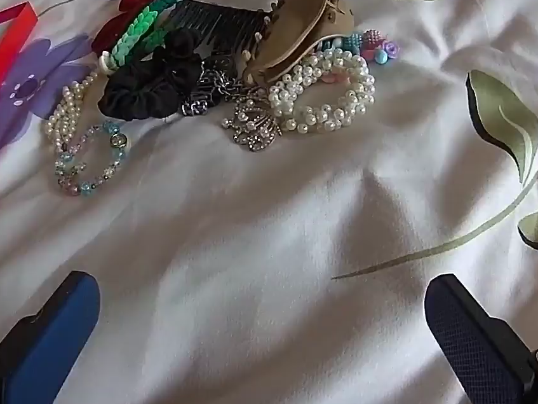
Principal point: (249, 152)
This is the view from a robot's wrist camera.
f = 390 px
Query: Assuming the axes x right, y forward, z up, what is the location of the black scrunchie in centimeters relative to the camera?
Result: (-7.2, 24.8, 4.8)
